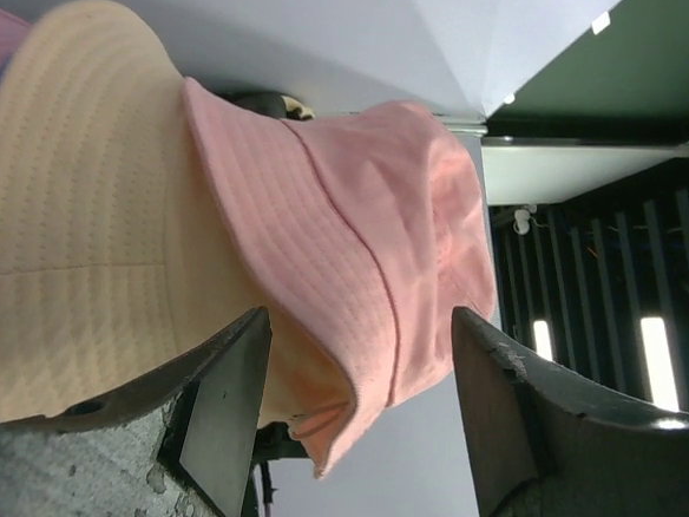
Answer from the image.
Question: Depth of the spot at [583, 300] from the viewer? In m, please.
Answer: 2.238 meters

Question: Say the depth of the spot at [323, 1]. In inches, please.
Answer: 20.7 inches

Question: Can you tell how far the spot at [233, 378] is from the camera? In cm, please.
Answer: 10.5 centimeters

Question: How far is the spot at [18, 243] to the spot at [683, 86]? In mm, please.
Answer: 1469 millimeters

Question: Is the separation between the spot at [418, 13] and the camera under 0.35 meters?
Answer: no

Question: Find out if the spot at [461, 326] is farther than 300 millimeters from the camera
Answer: no

